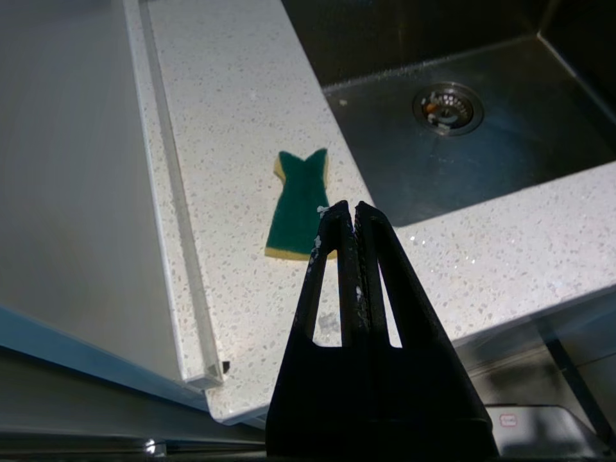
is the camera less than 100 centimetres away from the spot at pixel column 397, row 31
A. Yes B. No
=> A
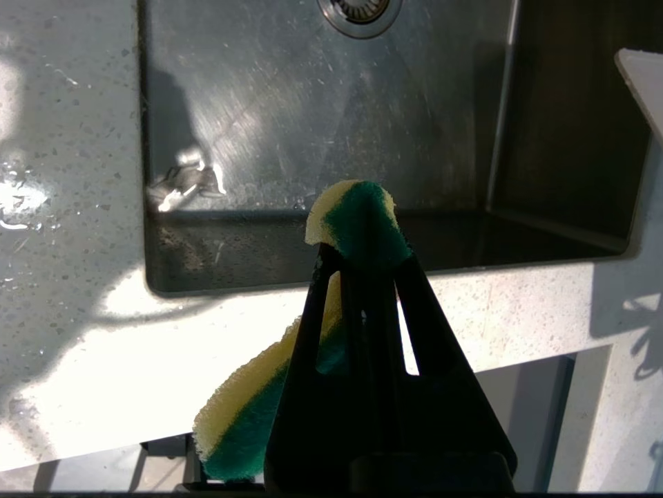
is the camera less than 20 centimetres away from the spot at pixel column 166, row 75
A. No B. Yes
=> A
